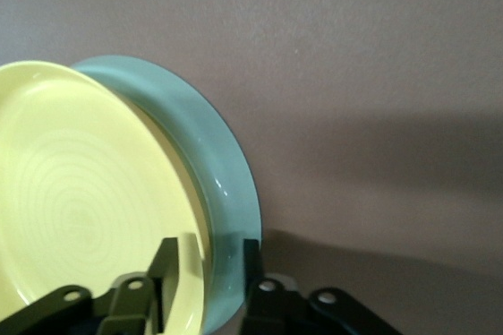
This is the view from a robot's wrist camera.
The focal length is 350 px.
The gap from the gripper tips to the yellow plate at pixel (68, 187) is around 102 millimetres.
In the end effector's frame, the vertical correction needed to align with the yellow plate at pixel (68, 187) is 23 millimetres up.
